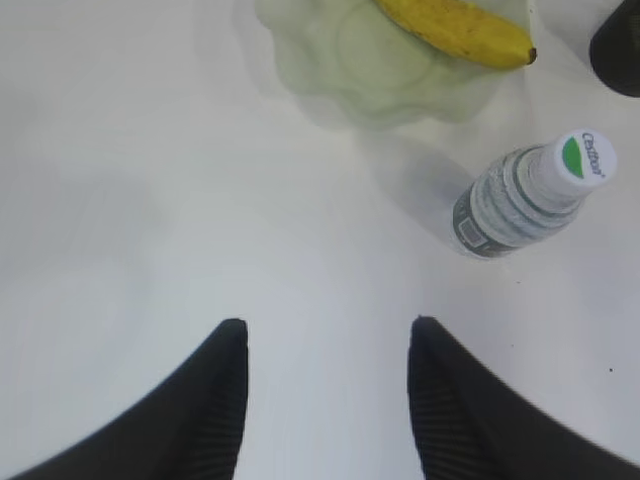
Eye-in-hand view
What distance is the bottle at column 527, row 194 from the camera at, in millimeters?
280 millimetres.
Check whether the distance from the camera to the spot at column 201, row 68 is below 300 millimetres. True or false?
False.
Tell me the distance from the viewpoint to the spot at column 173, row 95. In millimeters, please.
450 millimetres.
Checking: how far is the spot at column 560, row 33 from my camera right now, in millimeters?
452 millimetres.
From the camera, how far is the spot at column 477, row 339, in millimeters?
405 millimetres.
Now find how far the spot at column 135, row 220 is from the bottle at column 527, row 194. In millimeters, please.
313 millimetres.
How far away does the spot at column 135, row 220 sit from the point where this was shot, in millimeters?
430 millimetres.
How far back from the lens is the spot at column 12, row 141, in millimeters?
445 millimetres.
